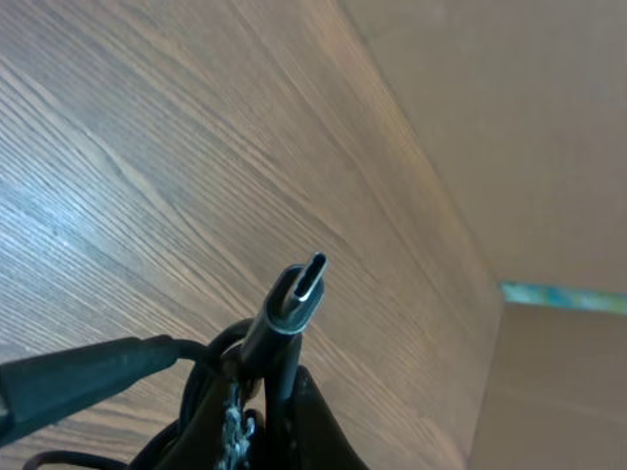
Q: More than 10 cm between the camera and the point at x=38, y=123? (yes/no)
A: yes
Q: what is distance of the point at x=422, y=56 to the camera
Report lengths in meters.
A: 0.60
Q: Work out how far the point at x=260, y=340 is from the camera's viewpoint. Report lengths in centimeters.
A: 10
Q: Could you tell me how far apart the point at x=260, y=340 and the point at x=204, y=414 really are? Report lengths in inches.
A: 1
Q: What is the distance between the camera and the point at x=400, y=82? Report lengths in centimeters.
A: 65
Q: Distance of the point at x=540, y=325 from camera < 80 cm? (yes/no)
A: no
